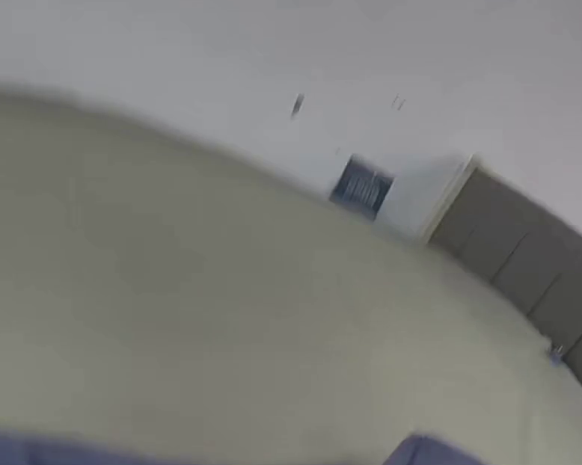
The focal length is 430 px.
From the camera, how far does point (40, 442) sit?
188 millimetres

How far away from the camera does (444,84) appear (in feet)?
4.36

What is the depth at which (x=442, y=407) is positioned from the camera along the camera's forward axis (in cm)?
46.9

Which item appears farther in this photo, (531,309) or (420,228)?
(420,228)

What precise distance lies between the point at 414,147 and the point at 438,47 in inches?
13.58

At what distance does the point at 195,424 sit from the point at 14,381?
13.1 centimetres

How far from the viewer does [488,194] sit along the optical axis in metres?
1.24

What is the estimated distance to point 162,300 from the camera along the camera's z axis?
0.41m

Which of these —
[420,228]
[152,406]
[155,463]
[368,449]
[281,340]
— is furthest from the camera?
[420,228]

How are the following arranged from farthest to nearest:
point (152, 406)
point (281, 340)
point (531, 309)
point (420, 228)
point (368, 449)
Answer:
point (420, 228) → point (531, 309) → point (281, 340) → point (368, 449) → point (152, 406)

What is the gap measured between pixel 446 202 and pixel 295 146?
21.39 inches

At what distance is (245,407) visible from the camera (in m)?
0.31

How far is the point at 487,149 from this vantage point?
4.821 feet

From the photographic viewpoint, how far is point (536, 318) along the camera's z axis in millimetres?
947

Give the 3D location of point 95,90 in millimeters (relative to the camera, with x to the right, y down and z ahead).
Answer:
(-463, -387, 983)

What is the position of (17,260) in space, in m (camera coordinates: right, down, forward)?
(-0.265, 0.012, 0.362)

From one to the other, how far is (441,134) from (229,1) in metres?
0.77

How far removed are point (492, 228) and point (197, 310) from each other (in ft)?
3.37

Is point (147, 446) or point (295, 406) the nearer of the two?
point (147, 446)

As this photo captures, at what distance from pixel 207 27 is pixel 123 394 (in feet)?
3.32

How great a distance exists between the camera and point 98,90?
98.7 cm

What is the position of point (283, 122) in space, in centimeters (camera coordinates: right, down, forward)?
(-1.6, -31.1, 119.9)

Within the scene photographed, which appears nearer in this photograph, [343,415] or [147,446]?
[147,446]
